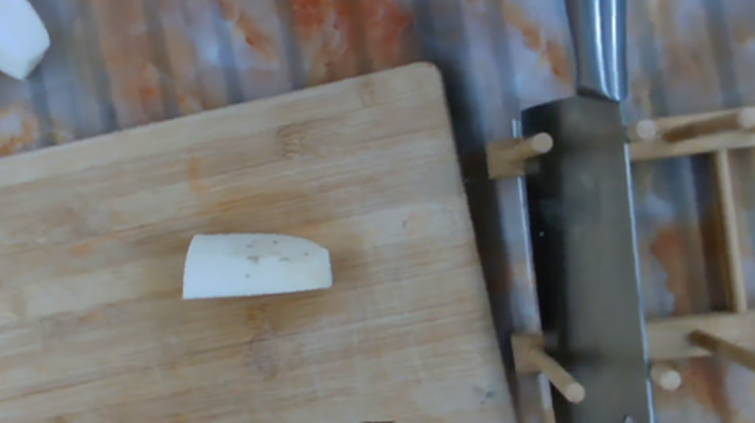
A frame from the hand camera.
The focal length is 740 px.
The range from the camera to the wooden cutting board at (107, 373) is 44.4 centimetres.
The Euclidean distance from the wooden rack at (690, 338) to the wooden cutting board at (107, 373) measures 33.5 centimetres.
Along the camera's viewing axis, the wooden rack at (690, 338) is 40.9 centimetres out.
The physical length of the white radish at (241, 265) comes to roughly 7.9 centimetres.
